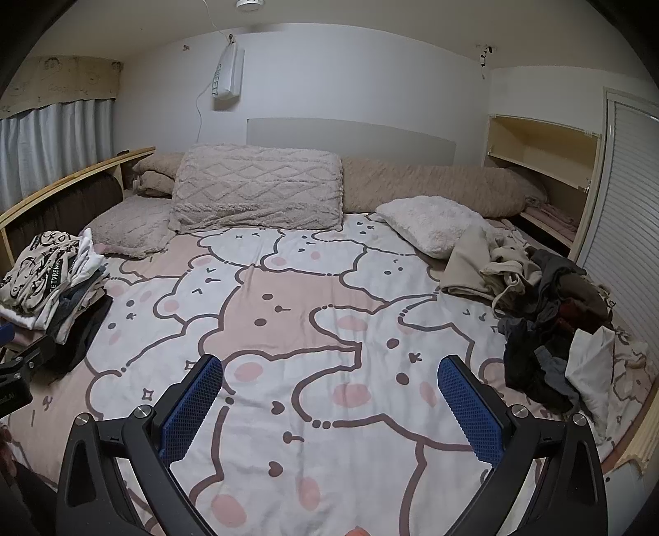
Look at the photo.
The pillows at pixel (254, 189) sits 86.5 centimeters from the camera.
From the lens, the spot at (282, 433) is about 29.6 centimeters away.
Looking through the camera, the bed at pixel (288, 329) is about 47.4 centimeters away.
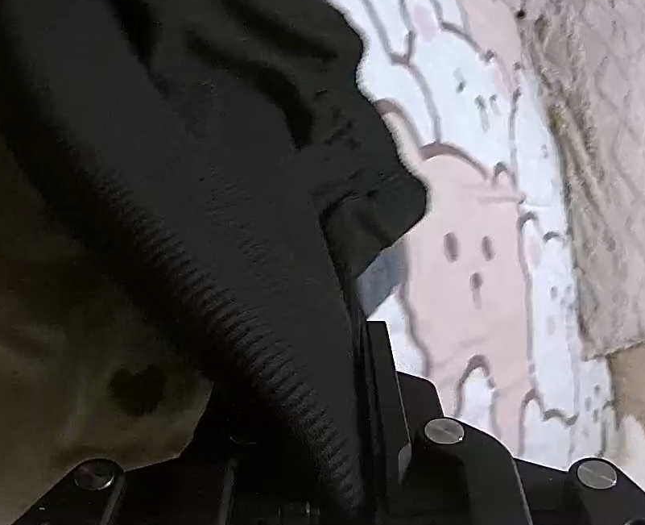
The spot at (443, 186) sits 39.7 centimeters from the camera.
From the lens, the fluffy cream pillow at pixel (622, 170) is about 74.5 centimeters away.
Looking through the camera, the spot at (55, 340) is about 14.5 centimeters away.
